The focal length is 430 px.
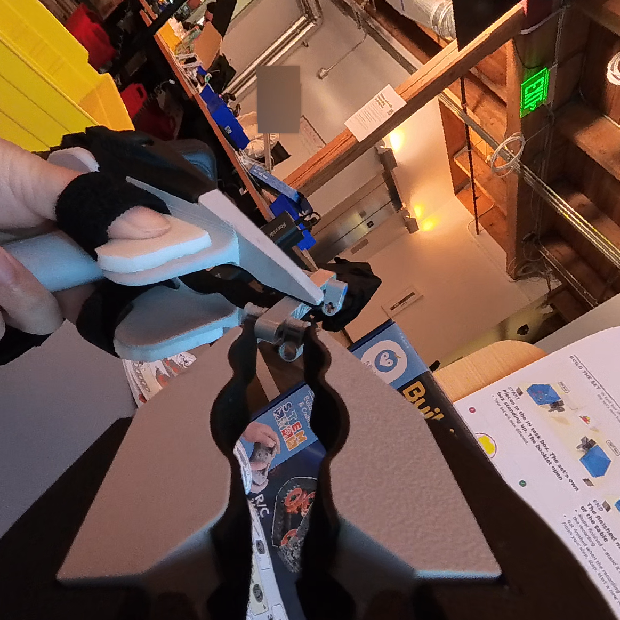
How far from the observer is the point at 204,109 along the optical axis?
2817 millimetres

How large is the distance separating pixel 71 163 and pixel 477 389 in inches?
17.23

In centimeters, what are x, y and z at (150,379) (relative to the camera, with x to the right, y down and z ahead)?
(-15.7, 7.1, 40.4)

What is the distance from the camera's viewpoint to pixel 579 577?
0.199 ft

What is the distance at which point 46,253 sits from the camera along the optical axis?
6.57 inches

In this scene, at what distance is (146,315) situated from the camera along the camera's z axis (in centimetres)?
18.2

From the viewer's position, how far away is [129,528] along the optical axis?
0.212 ft

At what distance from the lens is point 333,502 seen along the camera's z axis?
0.071 m

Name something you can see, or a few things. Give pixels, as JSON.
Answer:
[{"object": "black strap", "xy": [353, 288]}]

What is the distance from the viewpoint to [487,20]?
3.393 metres

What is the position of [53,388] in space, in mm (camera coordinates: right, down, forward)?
(-187, 59, 297)

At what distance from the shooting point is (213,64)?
4.481 meters
